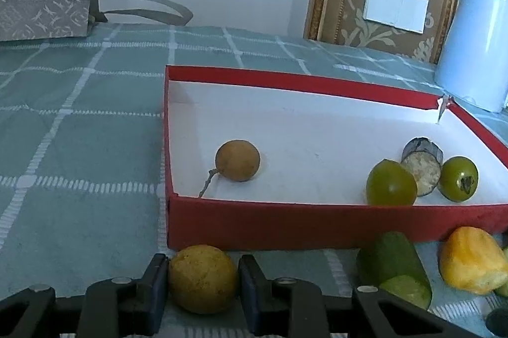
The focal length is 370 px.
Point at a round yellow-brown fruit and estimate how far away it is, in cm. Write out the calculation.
Location: (204, 280)
Opposite edges: (201, 314), (205, 244)
Size in the image = √((205 - 201)² + (314 - 244)²) = 70 px
Actual size ≈ 2.8 cm
Depth = focal length · actual size / size in the image = 370 · 2.8 / 70 = 14.8 cm
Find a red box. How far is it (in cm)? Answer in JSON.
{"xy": [307, 225], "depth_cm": 17.9}
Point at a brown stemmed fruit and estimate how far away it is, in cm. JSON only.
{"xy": [238, 161], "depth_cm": 22.6}
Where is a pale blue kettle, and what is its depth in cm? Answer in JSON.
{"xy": [490, 43], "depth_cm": 45.6}
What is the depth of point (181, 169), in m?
0.241
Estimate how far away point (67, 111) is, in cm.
30.2
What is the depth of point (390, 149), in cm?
30.0
